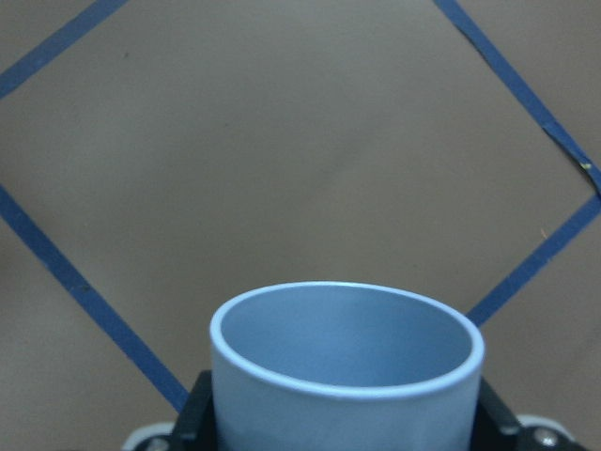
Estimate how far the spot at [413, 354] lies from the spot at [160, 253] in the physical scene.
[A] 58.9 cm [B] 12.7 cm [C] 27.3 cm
B
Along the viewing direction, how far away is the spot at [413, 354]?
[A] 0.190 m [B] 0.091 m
A
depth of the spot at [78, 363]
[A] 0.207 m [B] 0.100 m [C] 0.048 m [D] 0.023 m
A
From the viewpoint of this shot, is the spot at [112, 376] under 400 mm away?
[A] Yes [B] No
A
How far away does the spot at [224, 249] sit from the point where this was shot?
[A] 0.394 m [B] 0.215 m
B
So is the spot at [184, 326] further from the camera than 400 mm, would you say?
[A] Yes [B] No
B
